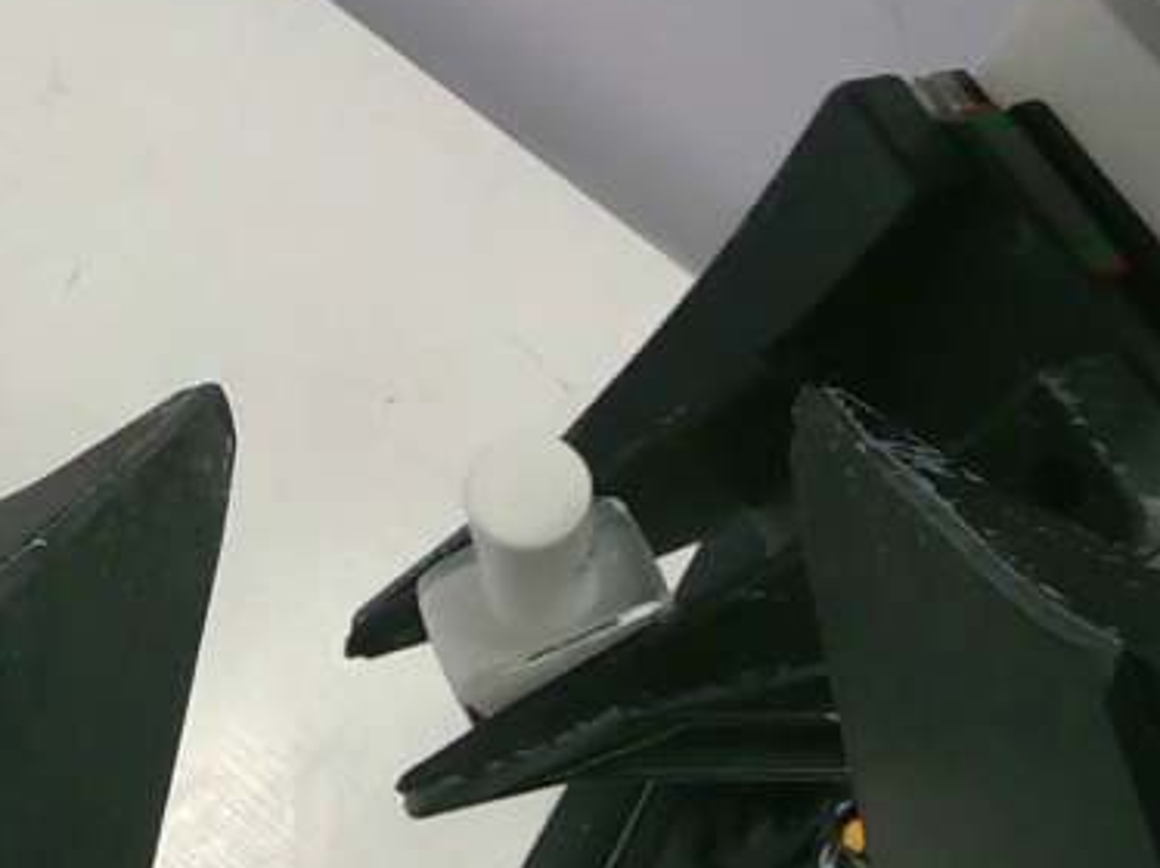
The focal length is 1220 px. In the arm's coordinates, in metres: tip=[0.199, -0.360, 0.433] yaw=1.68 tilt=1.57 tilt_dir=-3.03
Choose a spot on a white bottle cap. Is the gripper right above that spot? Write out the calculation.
White bottle cap: at (528, 488)
Going straight down, the gripper lands at: (469, 468)
Error right in the image ~ 0.008 m
Error up in the image ~ -0.002 m
Image right, in the arm's axes = (cos(yaw), sin(yaw)) = (cos(1.68), sin(1.68)) = (-0.109, 0.994)
Image up, in the arm's axes = (-sin(yaw), cos(yaw)) = (-0.994, -0.109)
Move = error right * image right + error up * image up = 0.008 * (-0.109, 0.994) + (-0.002) * (-0.994, -0.109) = (0.001, 0.008) m
Target = tip + move = (0.199, -0.360) + (0.001, 0.008) = (0.200, -0.352) m
Distance to move = sqrt(0.001**2 + 0.008**2) = 0.008 m
Lined up (within 0.02 m)? 0.008 < 0.02, so yes
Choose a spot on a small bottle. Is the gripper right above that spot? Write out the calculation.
Small bottle: at (556, 578)
Going straight down, the gripper lands at: (469, 468)
Error right in the image ~ 0.016 m
Error up in the image ~ -0.009 m
Image right, in the arm's axes = (cos(yaw), sin(yaw)) = (cos(1.68), sin(1.68)) = (-0.109, 0.994)
Image up, in the arm's axes = (-sin(yaw), cos(yaw)) = (-0.994, -0.109)
Move = error right * image right + error up * image up = 0.016 * (-0.109, 0.994) + (-0.009) * (-0.994, -0.109) = (0.007, 0.017) m
Target = tip + move = (0.199, -0.360) + (0.007, 0.017) = (0.206, -0.343) m
Distance to move = sqrt(0.007**2 + 0.017**2) = 0.018 m
Lined up (within 0.02 m)? 0.018 < 0.02, so yes
